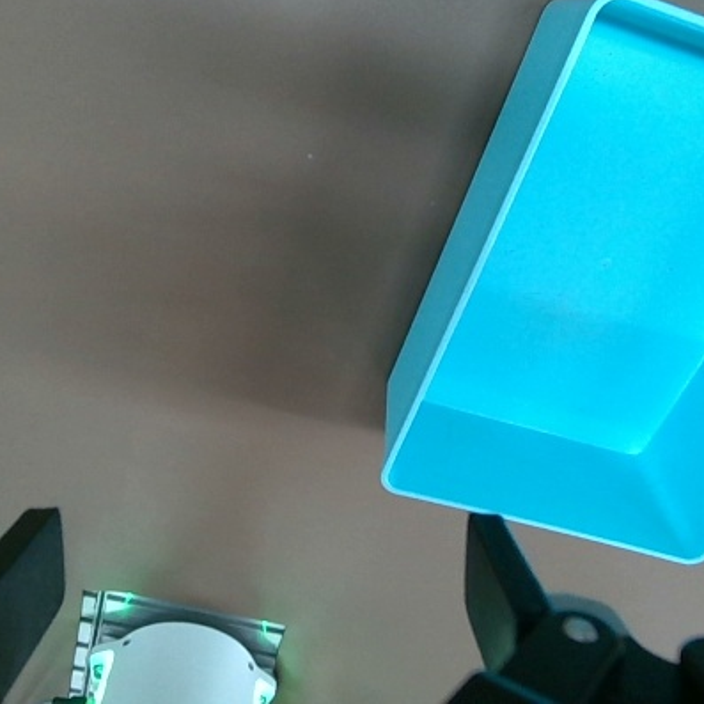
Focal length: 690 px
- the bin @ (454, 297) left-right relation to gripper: right
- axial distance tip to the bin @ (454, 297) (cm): 23.9
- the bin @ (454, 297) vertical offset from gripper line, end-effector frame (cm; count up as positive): 2.3
